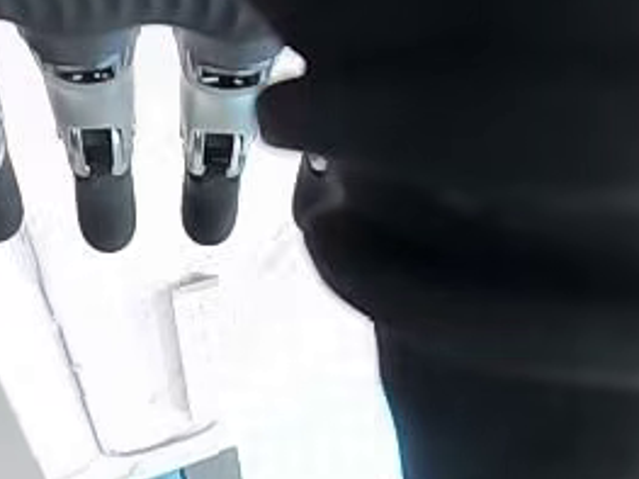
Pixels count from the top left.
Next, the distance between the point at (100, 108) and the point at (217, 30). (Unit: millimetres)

roughly 61 millimetres

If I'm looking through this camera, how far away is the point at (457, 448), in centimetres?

Approximately 6.4 centimetres.

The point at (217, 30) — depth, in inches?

Estimated at 3.9 inches.

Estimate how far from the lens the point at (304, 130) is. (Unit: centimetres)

Roughly 6.9 centimetres from the viewpoint.

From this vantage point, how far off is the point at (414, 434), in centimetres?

Roughly 6.9 centimetres from the viewpoint.

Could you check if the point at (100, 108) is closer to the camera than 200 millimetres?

yes

